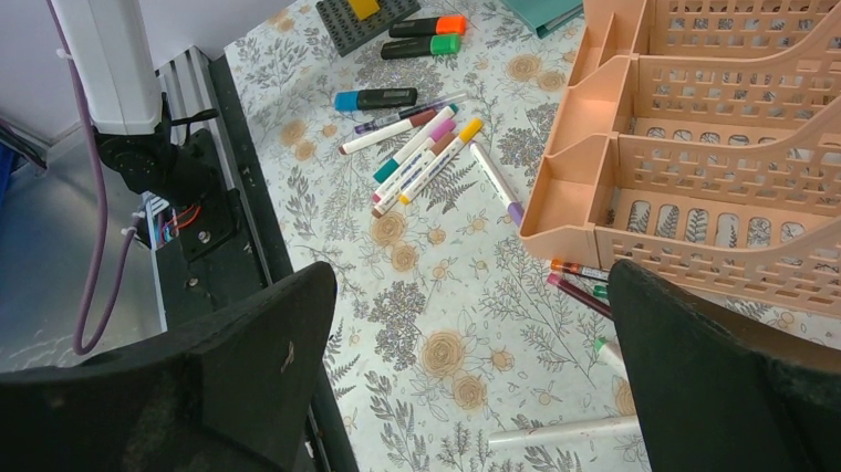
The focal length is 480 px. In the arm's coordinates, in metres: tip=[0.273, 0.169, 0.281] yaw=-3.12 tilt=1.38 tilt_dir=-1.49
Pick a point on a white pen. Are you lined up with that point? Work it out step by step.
White pen: pixel (470, 129)
Going straight down, the gripper lands at: (575, 392)
Offset right in the image ≈ -0.084 m
Offset up in the image ≈ 0.270 m
Image right, in the arm's axes = (cos(yaw), sin(yaw)) = (cos(-3.12), sin(-3.12)) = (-1.000, -0.022)
Image up, in the arm's axes = (-sin(yaw), cos(yaw)) = (0.022, -1.000)
Move = offset right × image right + offset up × image up = -0.084 × (-1.000, -0.022) + 0.270 × (0.022, -1.000) = (0.090, -0.268) m
Target = tip + move = (0.273, 0.169) + (0.090, -0.268) = (0.363, -0.099) m
Length of the move = √(0.090² + (-0.268)²) = 0.283 m
Lined up (within 0.02 m)? 0.283 ≥ 0.02, so no
